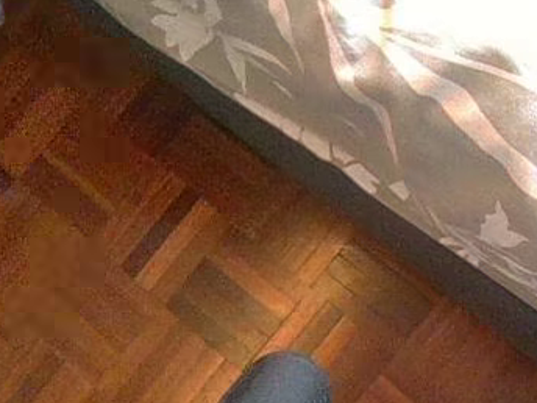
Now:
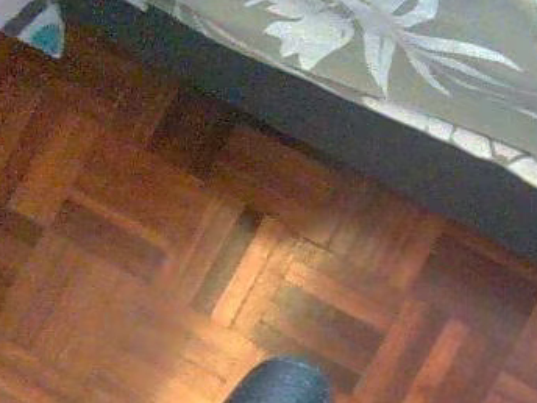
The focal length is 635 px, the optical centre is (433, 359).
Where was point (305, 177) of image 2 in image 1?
[244, 168]
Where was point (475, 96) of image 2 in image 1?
[281, 94]
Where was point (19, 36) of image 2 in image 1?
out of view
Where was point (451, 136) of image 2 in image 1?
[301, 137]
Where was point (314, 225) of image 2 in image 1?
[244, 212]
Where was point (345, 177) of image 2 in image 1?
[279, 173]
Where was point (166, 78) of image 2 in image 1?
[144, 64]
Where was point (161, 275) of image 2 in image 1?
[104, 235]
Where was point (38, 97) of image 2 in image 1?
[35, 65]
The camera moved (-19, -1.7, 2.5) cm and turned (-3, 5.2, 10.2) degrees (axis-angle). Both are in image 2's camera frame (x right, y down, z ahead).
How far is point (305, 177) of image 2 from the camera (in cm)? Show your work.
Same point in image 1: (244, 168)
Lens distortion: small
With the camera's turn undone = (244, 168) rotated by (3, -5.2, -10.2) degrees = (140, 168)
Disparity in x = 140 - 305 = -165 px
Pixels from centre = 140 - 433 = -293 px
Depth = (focal length × move right - pixels from centre × move ahead) / disparity = (635 × (-19) - (-293) × 2.5) / (-165) = (-12065 - (-732.5)) / (-165) = -11332.5 / (-165) = 68.7 cm
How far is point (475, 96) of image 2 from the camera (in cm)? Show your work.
Same point in image 1: (281, 94)
Lens distortion: small
With the camera's turn undone = (281, 94) rotated by (3, -5.2, -10.2) degrees = (164, 84)
Disparity in x = 164 - 475 = -311 px
Pixels from centre = 164 - 433 = -269 px
Depth = (focal length × move right - pixels from centre × move ahead) / disparity = (635 × (-19) - (-269) × 2.5) / (-311) = (-12065 - (-672.5)) / (-311) = -11392.5 / (-311) = 36.6 cm
